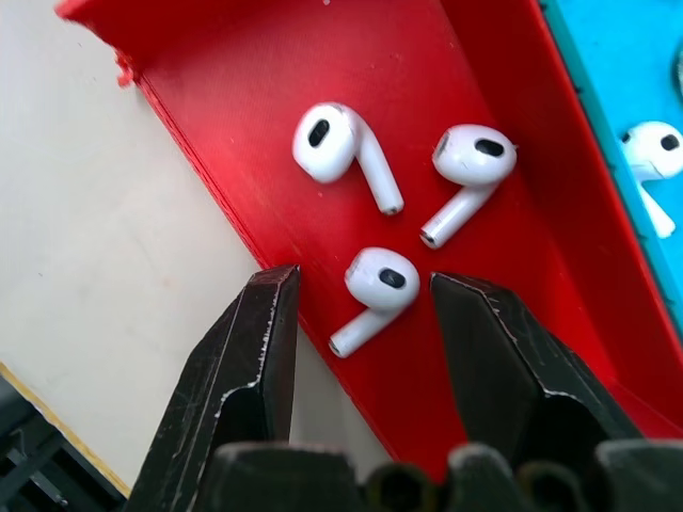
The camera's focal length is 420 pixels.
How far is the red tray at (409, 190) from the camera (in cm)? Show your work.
Physical size ≈ 7.2 cm
Opposite edges: (302, 272), (565, 74)
Apparent size = √((565 - 302)² + (272 - 74)²) = 329 px
Depth = focal length × physical size / apparent size = 420 × 7.2 / 329 = 9.2 cm
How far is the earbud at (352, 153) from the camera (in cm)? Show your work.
Physical size ≈ 2.5 cm
Opposite edges: (297, 127), (391, 172)
Apparent size = √((391 - 297)² + (172 - 127)²) = 104 px
Depth = focal length × physical size / apparent size = 420 × 2.5 / 104 = 10.1 cm
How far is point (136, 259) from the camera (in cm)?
11.0
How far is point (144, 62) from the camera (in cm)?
9.6
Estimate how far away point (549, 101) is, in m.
0.08
